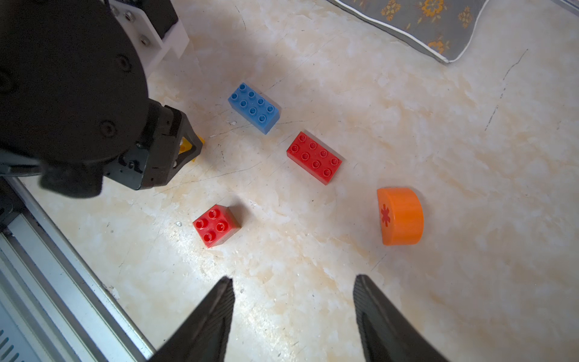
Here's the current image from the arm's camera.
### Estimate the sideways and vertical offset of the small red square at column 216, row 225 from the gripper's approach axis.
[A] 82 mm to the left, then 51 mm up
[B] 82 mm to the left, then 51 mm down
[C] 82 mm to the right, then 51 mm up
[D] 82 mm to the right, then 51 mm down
B

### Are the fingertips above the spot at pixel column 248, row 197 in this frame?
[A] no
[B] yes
A

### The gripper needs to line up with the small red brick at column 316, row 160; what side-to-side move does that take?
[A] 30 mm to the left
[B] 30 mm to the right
B

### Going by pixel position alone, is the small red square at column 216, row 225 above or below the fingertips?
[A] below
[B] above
B

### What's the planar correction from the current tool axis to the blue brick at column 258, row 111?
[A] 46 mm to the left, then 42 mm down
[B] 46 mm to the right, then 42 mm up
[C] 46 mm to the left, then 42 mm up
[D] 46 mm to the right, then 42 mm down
C

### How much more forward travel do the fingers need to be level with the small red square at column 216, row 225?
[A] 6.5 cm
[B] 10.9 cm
B

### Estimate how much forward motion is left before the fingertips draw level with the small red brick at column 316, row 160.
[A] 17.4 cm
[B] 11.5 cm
A

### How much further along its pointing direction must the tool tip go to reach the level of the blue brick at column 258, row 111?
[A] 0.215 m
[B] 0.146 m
A

